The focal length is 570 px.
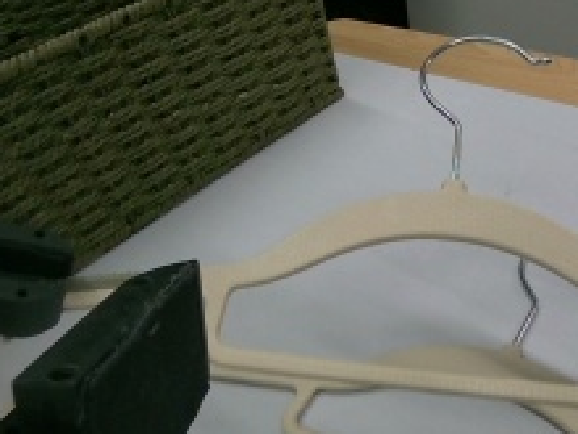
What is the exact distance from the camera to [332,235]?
0.194m

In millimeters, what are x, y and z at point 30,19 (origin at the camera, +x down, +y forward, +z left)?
(-168, 539, 218)

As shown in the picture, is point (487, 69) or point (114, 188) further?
point (487, 69)

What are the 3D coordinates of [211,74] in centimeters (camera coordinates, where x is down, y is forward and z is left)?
(-8.8, 37.4, 4.6)

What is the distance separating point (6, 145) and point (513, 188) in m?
0.271

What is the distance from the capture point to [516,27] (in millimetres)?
1470

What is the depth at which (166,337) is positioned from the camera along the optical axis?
8.3cm

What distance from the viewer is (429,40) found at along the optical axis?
1.739 feet

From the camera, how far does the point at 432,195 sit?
0.191m

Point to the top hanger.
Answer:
(440, 219)

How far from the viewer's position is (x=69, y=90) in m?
0.331

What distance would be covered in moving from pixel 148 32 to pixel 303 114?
0.416 feet

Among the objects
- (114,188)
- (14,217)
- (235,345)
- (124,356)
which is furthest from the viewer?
(114,188)

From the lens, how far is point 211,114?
1.250ft

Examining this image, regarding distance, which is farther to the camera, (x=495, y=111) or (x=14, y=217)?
(x=495, y=111)

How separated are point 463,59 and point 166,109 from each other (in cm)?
26.5

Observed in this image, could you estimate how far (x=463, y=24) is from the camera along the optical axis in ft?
5.172

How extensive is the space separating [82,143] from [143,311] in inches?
11.17
